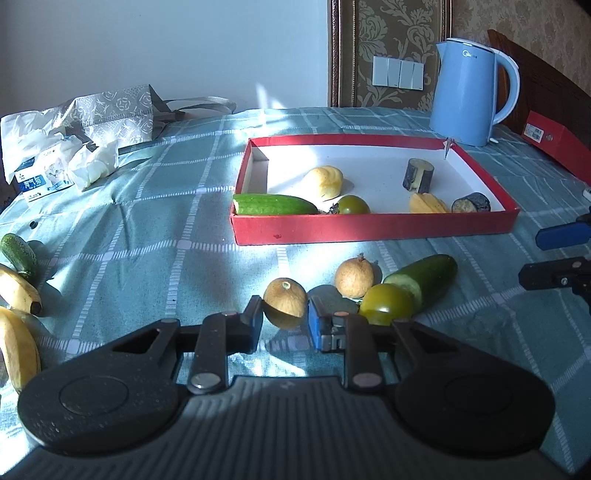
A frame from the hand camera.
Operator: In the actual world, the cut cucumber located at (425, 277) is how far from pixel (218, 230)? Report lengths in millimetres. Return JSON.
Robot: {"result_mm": 190}
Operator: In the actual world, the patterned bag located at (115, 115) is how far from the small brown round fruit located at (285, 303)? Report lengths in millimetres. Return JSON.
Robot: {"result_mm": 527}
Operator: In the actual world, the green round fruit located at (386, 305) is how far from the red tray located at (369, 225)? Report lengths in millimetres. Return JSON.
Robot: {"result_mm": 90}
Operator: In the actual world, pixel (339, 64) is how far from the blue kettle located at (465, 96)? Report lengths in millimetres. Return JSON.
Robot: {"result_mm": 344}
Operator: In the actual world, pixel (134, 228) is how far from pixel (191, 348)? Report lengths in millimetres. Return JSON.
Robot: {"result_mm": 230}
